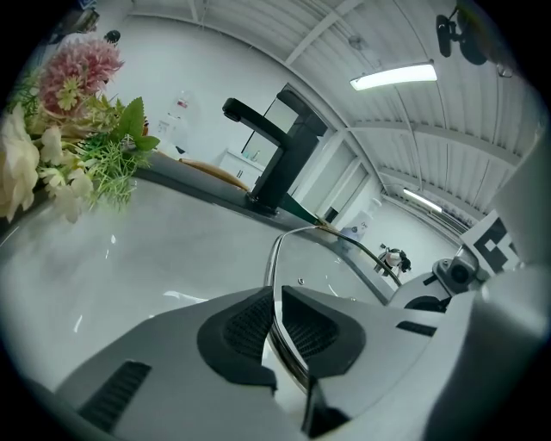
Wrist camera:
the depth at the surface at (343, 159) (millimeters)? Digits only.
3131
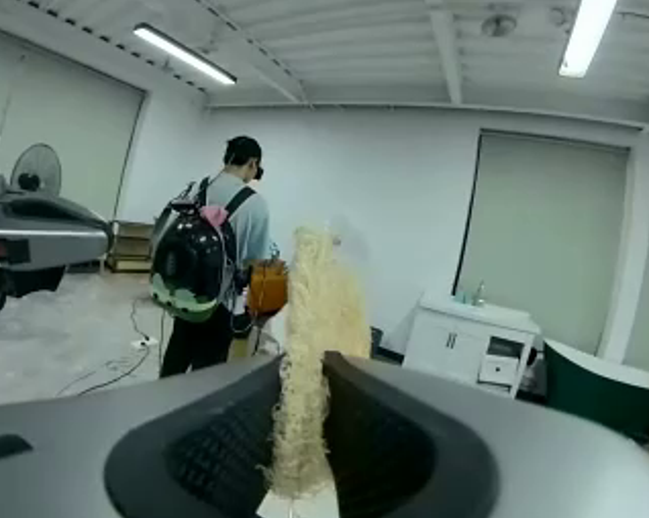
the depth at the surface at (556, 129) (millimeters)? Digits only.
2537
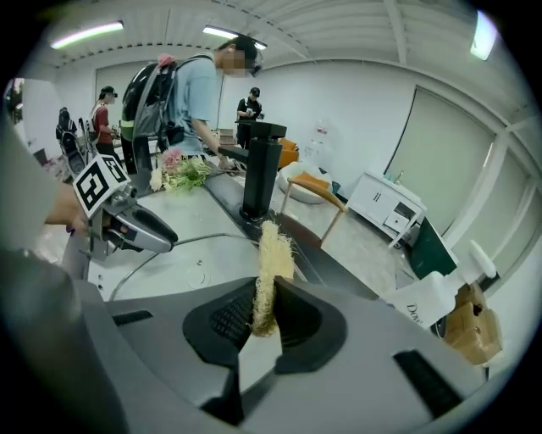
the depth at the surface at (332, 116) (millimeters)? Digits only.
1987
